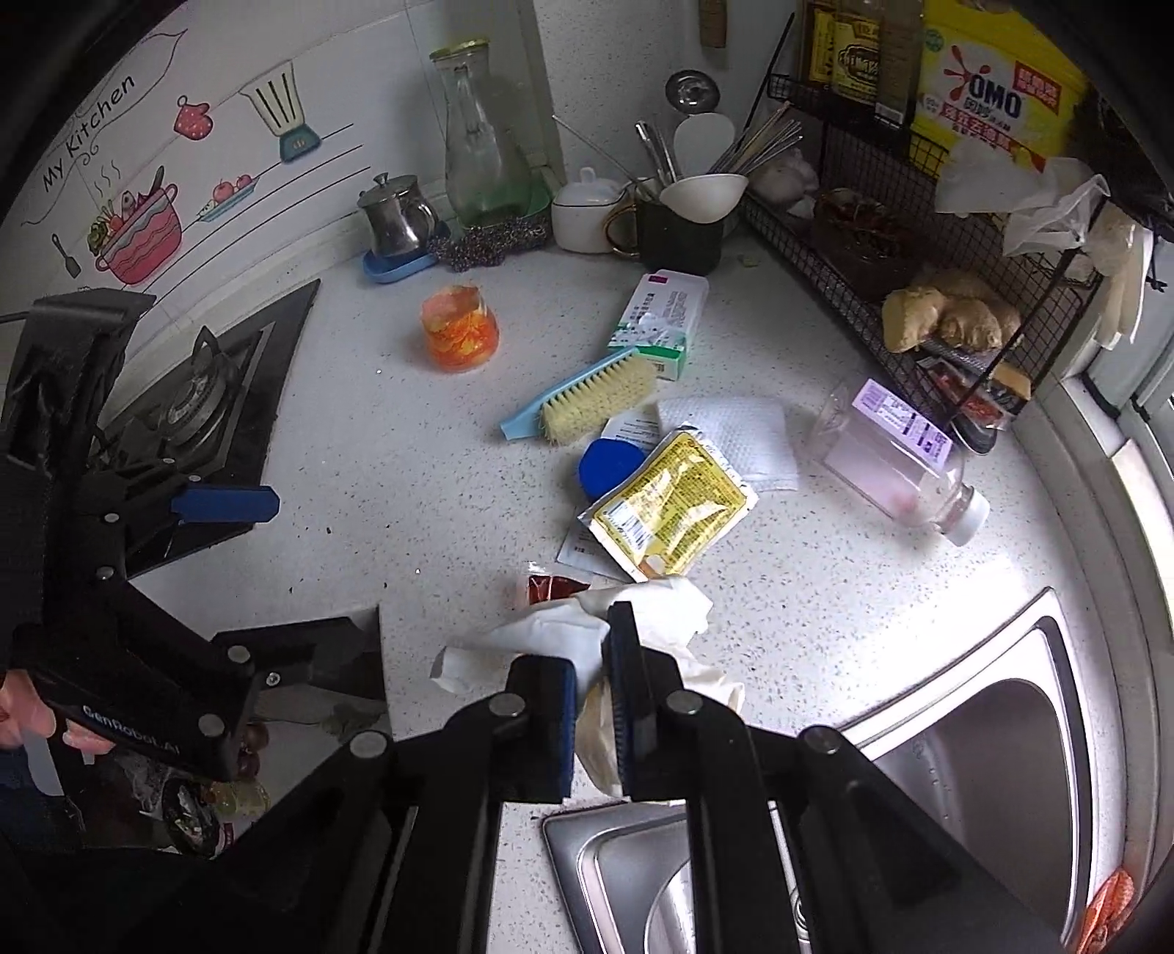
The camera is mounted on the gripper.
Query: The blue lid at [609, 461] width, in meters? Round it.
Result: I'd estimate 0.04 m.
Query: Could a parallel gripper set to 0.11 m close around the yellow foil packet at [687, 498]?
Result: yes
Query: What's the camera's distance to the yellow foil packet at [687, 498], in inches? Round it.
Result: The camera is 11 in from the yellow foil packet at [687, 498].
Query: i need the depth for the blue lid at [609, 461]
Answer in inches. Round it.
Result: About 11 in.
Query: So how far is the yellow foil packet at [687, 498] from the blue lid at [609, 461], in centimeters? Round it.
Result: It's about 5 cm.
